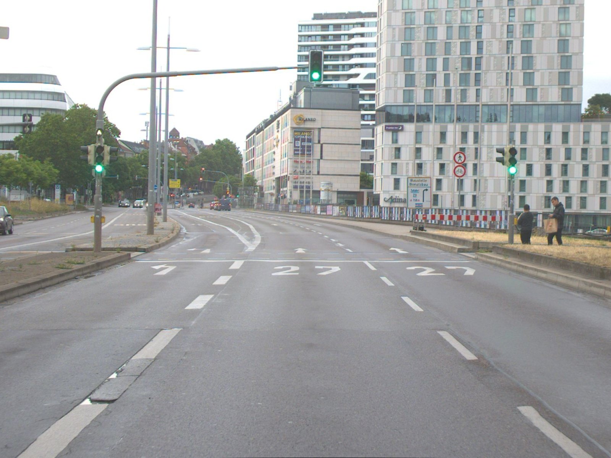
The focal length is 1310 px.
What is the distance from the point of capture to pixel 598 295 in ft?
74.5

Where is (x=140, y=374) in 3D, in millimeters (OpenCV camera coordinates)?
(-1534, 1350, 12216)

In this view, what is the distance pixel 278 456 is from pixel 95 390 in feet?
11.1

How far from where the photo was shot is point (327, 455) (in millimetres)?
8209

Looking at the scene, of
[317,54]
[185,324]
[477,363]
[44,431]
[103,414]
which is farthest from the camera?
[317,54]

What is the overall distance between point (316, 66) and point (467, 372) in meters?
27.5

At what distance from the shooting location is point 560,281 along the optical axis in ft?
86.0

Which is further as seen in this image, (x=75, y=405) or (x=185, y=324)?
(x=185, y=324)

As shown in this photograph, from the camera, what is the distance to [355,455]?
8.32 meters

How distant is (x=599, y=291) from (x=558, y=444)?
1456 cm

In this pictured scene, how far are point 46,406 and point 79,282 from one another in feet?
53.2

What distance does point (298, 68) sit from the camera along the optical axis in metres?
39.1

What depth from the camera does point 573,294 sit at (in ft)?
74.6

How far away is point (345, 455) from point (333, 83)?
31096mm

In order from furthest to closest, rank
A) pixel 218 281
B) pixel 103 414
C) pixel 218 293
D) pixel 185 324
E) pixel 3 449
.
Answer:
pixel 218 281 > pixel 218 293 > pixel 185 324 > pixel 103 414 > pixel 3 449

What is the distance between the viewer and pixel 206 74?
128ft

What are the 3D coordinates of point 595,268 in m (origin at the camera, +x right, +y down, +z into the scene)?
(5.65, 0.77, 25.37)

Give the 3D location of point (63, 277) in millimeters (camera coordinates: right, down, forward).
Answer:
(-4619, 911, 24992)

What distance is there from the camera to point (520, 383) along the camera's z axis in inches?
457

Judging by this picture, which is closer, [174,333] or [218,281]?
[174,333]

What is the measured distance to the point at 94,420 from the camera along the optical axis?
9.65 meters

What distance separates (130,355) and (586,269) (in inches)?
570
